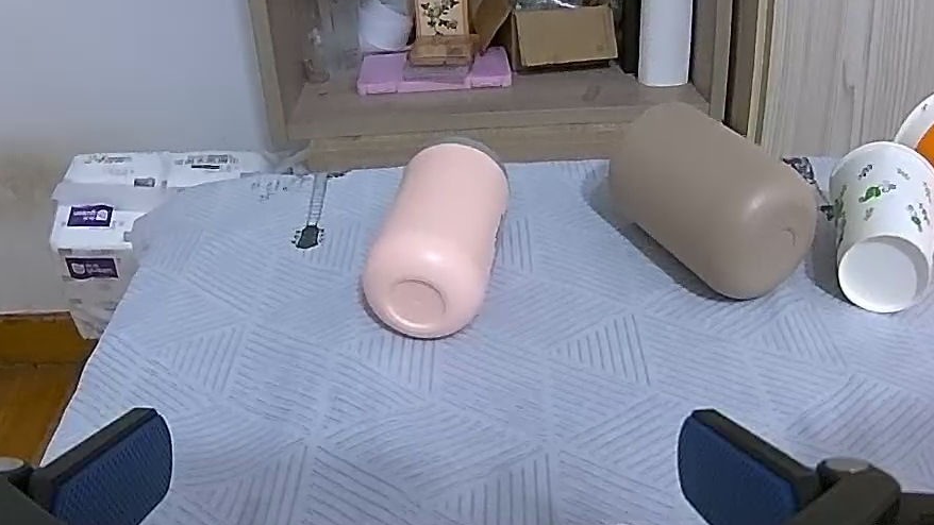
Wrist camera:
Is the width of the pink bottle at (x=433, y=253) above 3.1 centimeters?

Yes.

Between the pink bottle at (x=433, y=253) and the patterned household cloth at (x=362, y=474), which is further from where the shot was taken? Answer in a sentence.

Out of the patterned household cloth at (x=362, y=474) and the pink bottle at (x=433, y=253), the one further from the camera is the pink bottle.

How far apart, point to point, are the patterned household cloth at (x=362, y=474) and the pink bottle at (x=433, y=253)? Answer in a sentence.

Going straight from the patterned household cloth at (x=362, y=474) to the pink bottle at (x=433, y=253) covers 10.4 centimeters.

